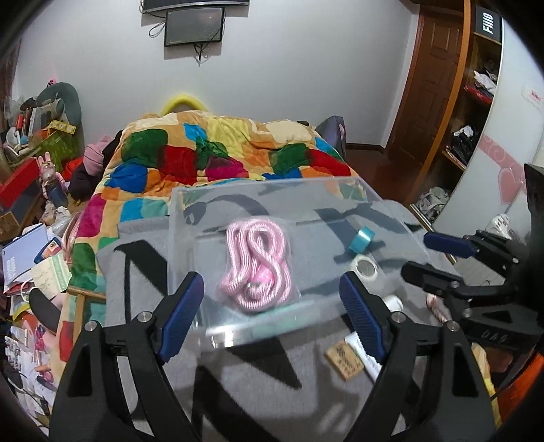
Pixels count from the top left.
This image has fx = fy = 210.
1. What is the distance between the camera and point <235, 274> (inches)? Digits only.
7.9
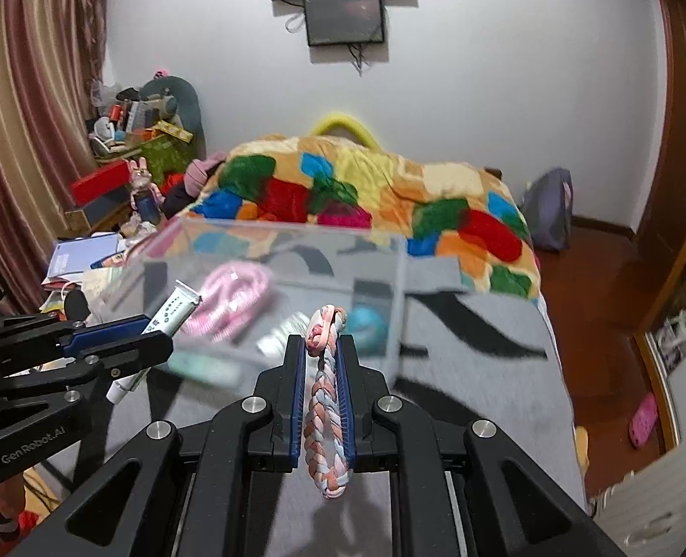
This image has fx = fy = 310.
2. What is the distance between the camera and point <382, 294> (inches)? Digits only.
12.7
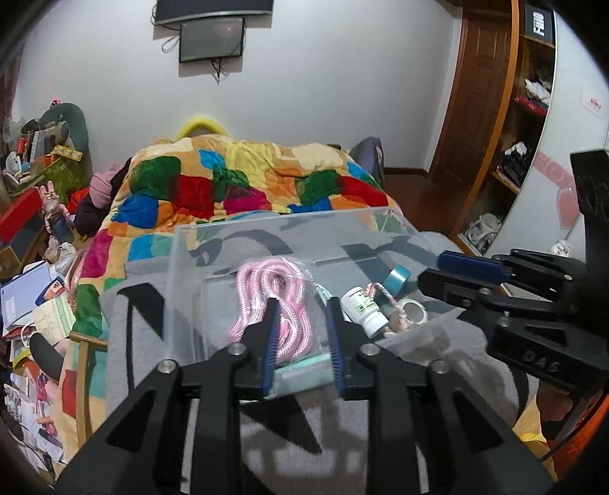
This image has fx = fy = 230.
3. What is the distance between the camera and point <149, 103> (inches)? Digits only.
41.1
